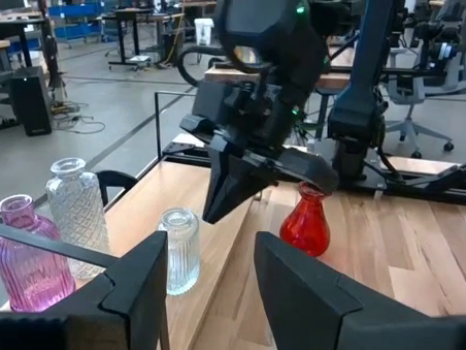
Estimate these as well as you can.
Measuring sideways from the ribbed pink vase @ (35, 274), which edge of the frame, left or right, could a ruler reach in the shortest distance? left
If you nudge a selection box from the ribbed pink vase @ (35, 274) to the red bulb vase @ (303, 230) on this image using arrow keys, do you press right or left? right
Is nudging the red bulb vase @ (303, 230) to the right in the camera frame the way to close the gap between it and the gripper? no
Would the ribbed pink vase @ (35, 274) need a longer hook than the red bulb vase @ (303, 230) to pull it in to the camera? no
